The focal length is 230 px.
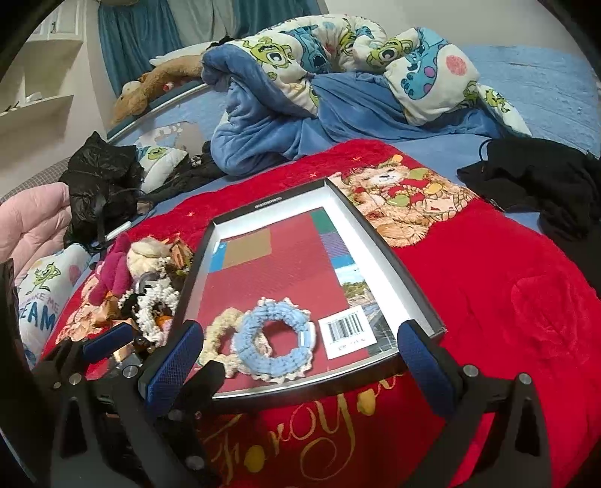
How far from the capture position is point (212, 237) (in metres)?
0.358

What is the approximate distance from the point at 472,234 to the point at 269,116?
736mm

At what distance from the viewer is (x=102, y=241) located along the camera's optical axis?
665mm

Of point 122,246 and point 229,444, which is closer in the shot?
point 229,444

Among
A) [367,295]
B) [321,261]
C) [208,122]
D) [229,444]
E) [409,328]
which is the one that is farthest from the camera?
[208,122]

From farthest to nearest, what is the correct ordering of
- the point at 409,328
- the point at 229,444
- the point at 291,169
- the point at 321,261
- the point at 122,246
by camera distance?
1. the point at 291,169
2. the point at 122,246
3. the point at 321,261
4. the point at 229,444
5. the point at 409,328

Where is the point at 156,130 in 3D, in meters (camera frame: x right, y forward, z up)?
(-0.826, 0.997, 0.717)

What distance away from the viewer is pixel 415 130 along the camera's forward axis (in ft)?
2.091

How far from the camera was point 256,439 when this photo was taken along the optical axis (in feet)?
0.403

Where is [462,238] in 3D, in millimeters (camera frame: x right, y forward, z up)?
(184, 214, 18)

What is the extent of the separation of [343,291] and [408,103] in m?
0.736

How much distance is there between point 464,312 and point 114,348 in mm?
295

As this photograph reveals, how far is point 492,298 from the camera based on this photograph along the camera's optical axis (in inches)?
5.79

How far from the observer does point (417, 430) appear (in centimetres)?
9.9

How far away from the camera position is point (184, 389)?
0.290 ft

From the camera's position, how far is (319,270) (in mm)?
242

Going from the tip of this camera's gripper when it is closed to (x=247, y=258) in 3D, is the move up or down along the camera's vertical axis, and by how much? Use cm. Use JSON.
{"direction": "up", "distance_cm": 3.2}

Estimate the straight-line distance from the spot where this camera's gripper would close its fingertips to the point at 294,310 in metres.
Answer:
0.044

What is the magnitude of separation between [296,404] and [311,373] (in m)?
0.026

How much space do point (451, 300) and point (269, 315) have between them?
0.154 meters

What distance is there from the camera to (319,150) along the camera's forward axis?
0.665 metres

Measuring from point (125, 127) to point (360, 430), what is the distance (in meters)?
1.593

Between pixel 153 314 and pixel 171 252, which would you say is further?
pixel 171 252

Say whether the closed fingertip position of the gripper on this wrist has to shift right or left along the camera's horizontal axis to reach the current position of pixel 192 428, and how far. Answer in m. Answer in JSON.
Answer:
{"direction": "left", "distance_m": 0.048}

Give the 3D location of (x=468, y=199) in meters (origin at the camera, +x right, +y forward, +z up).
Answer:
(0.240, 0.259, 0.079)

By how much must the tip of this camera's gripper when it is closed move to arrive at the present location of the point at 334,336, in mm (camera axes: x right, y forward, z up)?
(26, 45, -28)

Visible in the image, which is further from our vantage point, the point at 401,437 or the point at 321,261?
the point at 321,261
